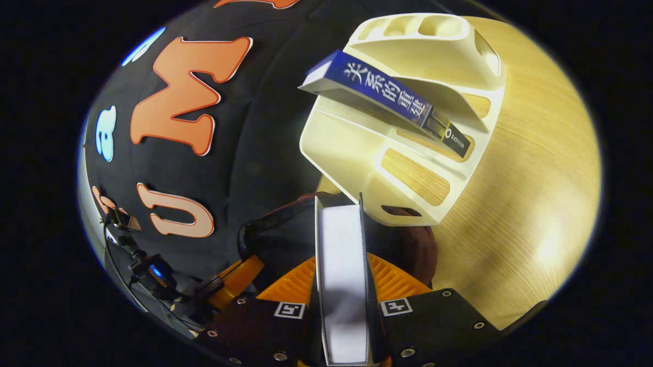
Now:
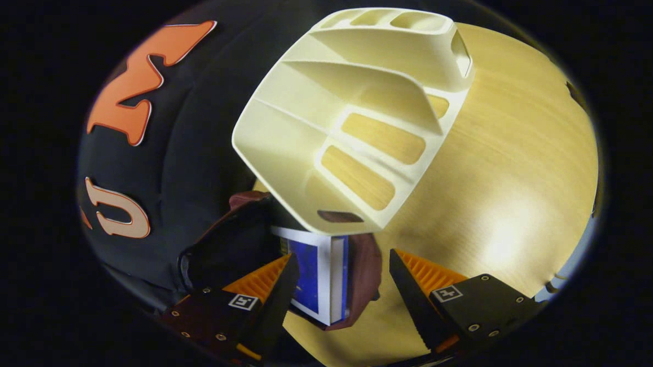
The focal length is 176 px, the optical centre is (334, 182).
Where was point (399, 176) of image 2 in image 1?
[453, 173]
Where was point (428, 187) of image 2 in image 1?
[480, 183]
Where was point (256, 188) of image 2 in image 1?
[320, 189]
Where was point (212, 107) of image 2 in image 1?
[272, 118]
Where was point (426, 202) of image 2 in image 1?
[478, 197]
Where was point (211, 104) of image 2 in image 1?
[270, 116]
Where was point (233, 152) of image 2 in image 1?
[296, 159]
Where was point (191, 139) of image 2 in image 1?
[254, 148]
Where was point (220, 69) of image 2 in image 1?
[272, 83]
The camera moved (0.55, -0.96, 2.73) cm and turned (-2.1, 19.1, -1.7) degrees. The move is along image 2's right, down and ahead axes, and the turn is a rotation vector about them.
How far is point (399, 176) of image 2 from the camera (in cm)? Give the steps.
In image 1: (453, 173)
Lens distortion: too large to triangulate
Depth by eye ≈ 24.6 cm
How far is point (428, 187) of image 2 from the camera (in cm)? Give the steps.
In image 1: (480, 183)
Lens distortion: too large to triangulate
Depth by eye ≈ 22.1 cm
